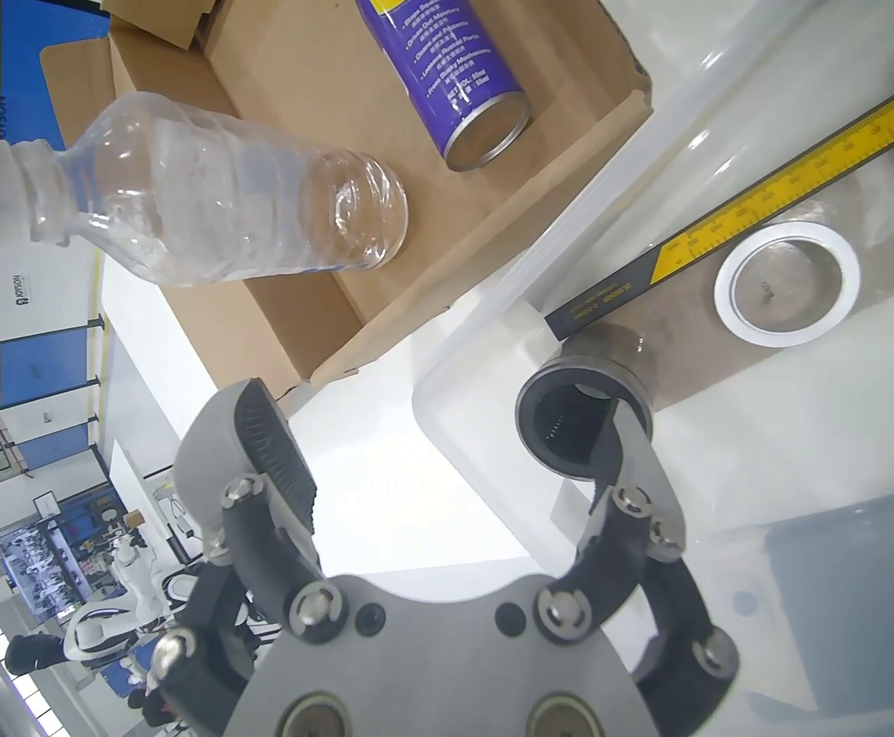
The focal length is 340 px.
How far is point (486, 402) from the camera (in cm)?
22.9
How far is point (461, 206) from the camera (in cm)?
19.1
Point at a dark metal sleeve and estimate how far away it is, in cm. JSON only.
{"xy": [594, 349], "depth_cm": 13.5}
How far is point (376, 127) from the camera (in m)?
0.199
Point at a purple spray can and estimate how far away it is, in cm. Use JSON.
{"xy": [454, 77], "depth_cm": 13.0}
